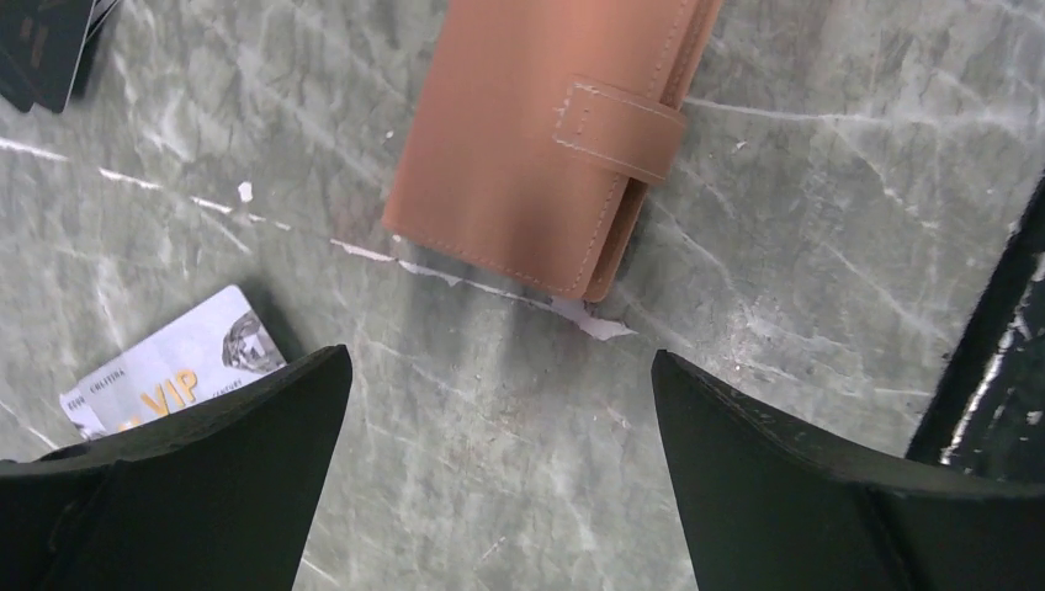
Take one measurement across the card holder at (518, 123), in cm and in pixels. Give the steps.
Real size ≈ 7.9 cm
Edges: (426, 81), (672, 159)
Apparent size = √((672 − 426)² + (159 − 81)²) = 258 px
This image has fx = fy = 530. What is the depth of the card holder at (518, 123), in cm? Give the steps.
Depth = focal length × real size / apparent size = 530 × 7.9 / 258 = 16.2 cm
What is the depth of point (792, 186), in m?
0.173
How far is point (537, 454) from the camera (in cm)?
20.2
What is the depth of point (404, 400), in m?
0.205
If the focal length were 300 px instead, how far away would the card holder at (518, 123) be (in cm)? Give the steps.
Depth = focal length × real size / apparent size = 300 × 7.9 / 258 = 9.2 cm
